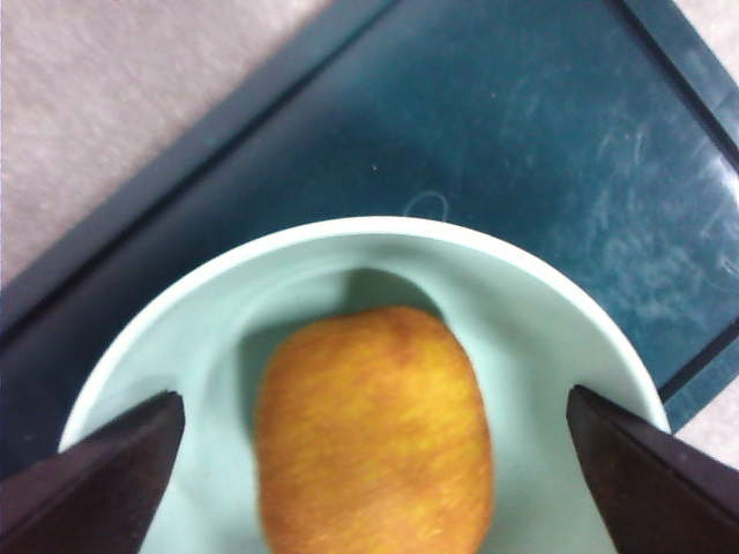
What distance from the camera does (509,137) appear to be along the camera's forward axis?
0.161 meters

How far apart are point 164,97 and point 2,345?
3.42 inches

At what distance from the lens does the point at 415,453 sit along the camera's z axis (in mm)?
112

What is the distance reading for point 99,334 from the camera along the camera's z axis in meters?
0.155

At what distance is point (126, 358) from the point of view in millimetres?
100

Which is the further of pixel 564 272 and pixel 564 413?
pixel 564 272

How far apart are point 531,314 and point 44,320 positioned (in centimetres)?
13.7

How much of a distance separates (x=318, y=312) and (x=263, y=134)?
56 millimetres

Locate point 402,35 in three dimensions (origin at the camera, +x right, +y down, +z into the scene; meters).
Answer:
(0.007, -0.073, 0.158)

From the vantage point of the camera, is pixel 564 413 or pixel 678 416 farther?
pixel 678 416

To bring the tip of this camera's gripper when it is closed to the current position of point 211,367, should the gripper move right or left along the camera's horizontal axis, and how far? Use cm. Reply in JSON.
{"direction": "left", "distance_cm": 4.6}

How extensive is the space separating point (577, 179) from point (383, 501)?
111 mm

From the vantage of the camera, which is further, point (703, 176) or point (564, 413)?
point (703, 176)

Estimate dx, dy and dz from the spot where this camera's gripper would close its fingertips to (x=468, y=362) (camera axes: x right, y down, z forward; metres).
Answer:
(0.021, -0.009, 0.004)

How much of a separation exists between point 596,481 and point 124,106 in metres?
0.159

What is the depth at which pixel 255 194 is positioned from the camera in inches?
6.17

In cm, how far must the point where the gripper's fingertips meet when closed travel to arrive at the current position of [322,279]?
4.1

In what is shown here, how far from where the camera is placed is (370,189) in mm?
159

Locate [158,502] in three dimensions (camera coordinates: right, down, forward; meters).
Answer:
(-0.046, 0.048, 0.112)

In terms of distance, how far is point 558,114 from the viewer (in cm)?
16.2

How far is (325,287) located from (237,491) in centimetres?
6.2

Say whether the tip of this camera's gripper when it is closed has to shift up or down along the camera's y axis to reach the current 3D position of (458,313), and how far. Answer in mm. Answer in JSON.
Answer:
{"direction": "up", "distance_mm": 19}

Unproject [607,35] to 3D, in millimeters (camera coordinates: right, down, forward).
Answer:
(71, -75, 162)

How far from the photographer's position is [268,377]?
12.9 centimetres

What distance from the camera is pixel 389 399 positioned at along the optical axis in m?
0.113
